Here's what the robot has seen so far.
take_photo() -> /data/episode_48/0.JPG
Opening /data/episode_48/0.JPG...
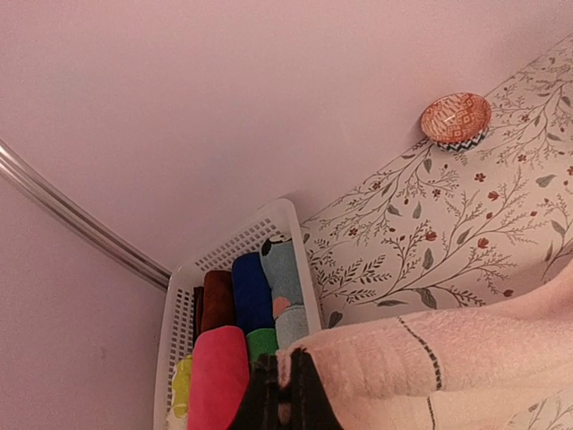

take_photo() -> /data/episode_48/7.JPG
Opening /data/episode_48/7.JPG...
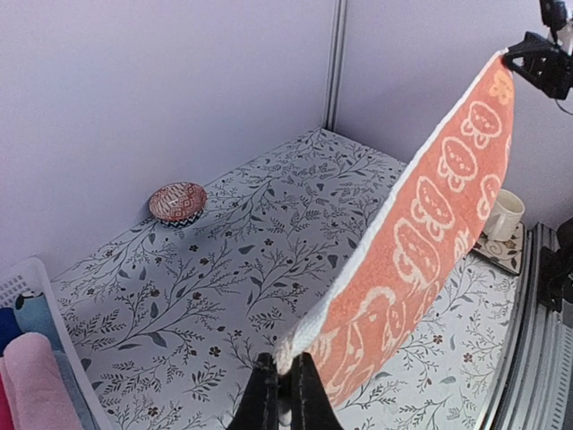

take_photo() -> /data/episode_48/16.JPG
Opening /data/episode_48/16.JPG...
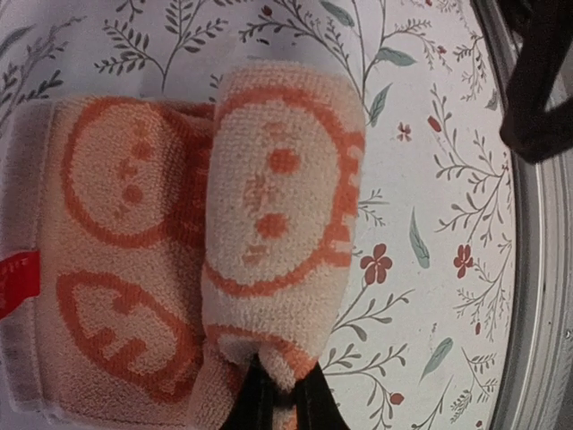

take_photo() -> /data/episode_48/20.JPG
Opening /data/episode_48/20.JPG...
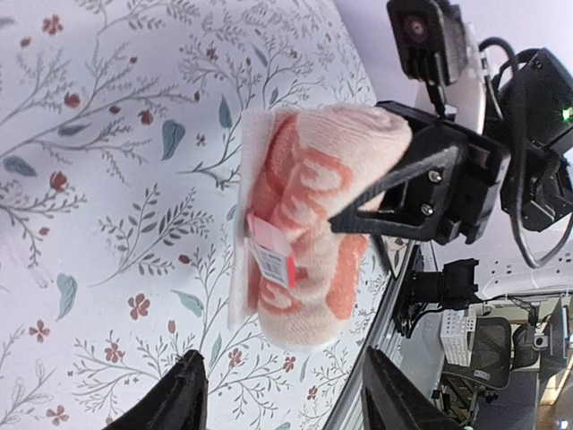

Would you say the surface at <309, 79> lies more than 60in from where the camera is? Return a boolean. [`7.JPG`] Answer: False
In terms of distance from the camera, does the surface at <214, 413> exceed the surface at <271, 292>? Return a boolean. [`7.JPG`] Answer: False
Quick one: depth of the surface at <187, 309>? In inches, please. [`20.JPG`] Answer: 8.1in.
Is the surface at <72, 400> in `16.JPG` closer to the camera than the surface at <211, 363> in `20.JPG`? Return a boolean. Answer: True
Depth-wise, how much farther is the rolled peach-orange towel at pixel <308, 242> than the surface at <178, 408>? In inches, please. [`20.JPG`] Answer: 2.4in.
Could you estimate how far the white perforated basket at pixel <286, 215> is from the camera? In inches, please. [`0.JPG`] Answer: 17.2in.
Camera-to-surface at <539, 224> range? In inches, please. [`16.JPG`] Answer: 7.3in.
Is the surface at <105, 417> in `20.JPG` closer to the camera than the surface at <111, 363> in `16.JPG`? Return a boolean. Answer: False
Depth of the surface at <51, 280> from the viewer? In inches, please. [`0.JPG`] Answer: 14.0in.
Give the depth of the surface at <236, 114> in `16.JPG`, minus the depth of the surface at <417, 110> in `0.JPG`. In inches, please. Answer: -15.3in.
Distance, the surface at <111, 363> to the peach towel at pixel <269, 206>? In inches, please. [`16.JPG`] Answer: 3.1in.
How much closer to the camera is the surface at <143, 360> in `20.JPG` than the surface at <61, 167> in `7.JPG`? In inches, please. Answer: 9.4in.
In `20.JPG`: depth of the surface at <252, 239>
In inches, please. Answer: 5.3in.
